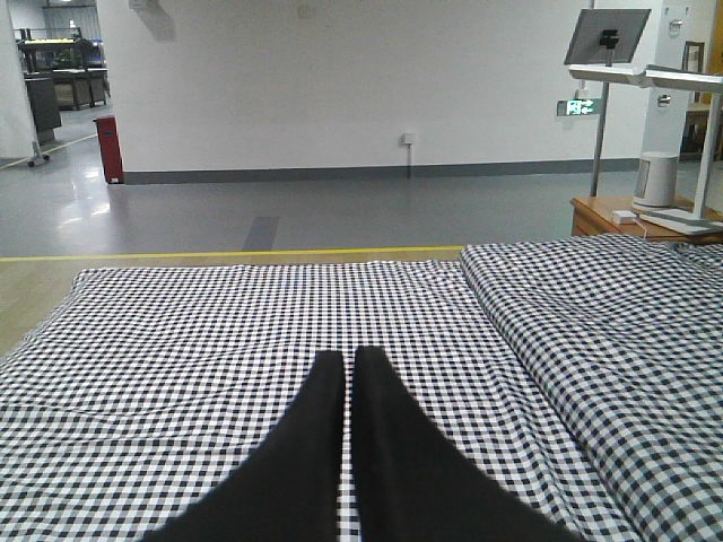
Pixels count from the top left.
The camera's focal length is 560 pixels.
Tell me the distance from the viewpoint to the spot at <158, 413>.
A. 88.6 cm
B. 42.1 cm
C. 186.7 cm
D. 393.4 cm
A
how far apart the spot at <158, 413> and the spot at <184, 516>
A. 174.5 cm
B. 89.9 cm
B
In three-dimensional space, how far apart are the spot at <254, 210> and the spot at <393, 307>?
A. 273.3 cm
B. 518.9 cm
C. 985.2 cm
A
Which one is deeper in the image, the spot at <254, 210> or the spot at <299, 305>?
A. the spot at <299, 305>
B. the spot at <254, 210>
B
